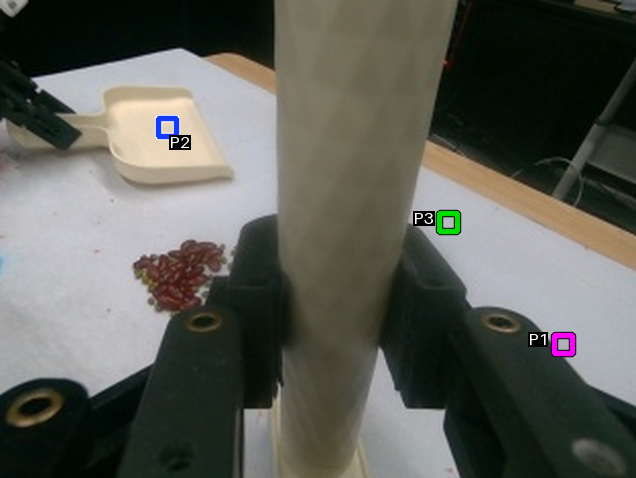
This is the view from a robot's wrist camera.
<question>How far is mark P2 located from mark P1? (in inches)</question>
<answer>15.9 in</answer>
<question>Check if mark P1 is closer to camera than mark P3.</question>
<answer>Yes</answer>
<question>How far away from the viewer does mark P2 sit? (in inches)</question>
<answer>18.0 in</answer>
